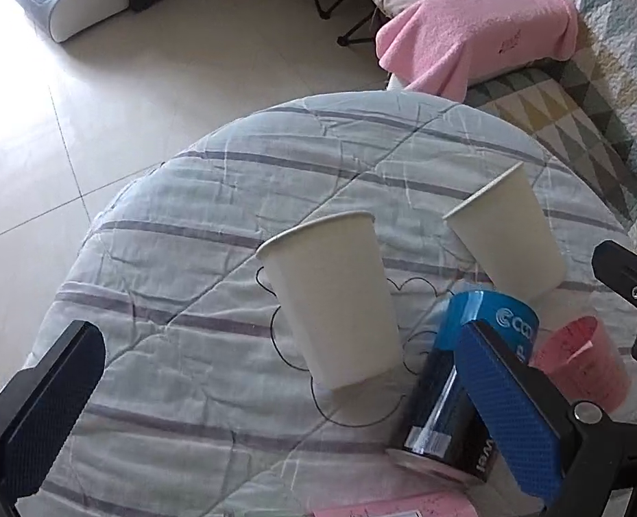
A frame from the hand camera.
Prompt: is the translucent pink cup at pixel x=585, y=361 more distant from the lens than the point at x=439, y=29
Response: No

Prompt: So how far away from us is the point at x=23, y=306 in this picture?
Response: 86.9 centimeters

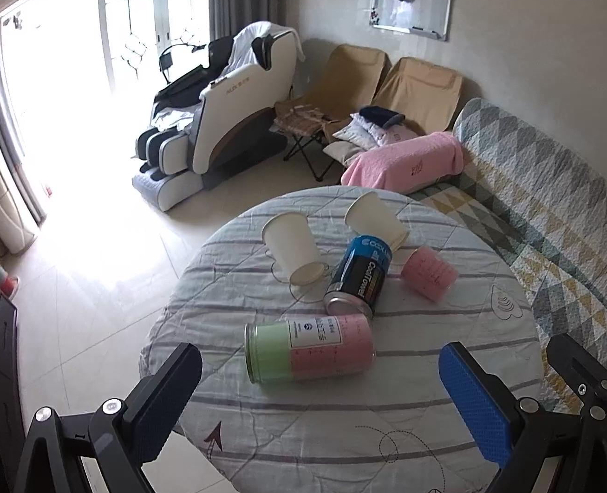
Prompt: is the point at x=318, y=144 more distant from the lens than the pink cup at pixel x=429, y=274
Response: Yes

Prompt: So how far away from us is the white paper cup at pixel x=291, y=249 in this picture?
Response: 38.0 centimeters

